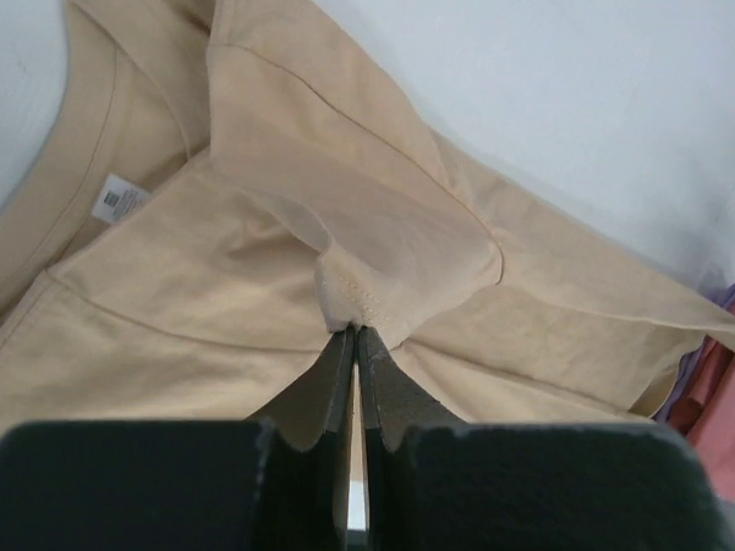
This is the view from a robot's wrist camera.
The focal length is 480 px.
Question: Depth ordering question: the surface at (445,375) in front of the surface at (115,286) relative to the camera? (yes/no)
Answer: no

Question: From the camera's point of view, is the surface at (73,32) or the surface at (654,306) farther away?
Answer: the surface at (654,306)

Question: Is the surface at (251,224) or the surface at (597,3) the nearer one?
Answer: the surface at (251,224)

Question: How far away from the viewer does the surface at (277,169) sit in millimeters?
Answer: 266 millimeters

